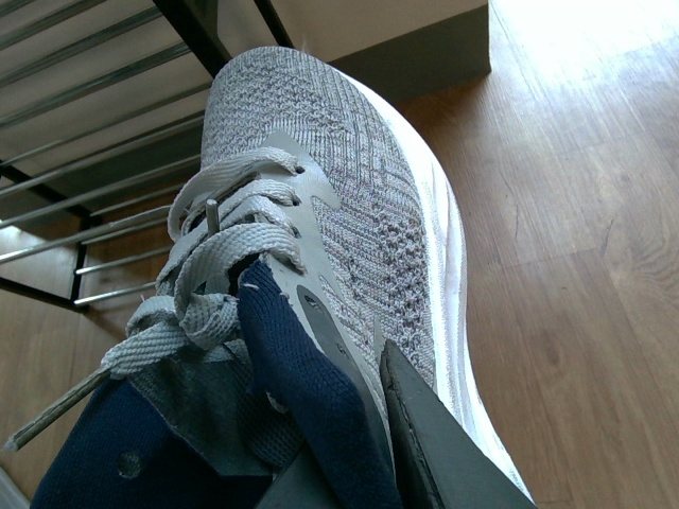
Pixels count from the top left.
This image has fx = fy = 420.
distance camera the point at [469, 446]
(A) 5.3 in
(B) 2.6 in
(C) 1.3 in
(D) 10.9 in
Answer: B
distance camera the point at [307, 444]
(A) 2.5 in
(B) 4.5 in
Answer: A
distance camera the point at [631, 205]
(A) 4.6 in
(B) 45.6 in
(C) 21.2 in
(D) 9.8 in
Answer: C
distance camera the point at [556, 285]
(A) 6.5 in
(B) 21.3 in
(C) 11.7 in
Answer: B
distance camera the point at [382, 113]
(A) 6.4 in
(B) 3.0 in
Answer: A
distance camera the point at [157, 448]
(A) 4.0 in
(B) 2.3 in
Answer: A
